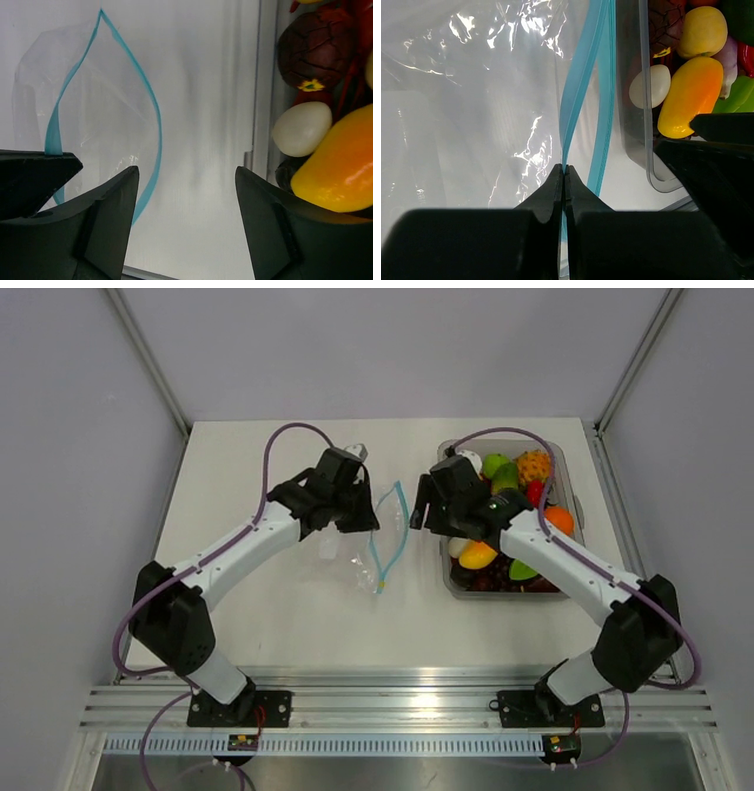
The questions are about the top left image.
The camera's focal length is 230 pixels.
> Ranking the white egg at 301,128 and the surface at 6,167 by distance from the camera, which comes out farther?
The white egg at 301,128
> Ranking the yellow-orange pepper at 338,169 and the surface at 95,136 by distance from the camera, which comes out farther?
The surface at 95,136
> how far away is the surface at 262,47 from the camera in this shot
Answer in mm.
275mm
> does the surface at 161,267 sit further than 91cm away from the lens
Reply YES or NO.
NO
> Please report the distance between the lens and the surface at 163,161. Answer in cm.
34.3cm
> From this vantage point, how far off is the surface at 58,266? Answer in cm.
6.2cm
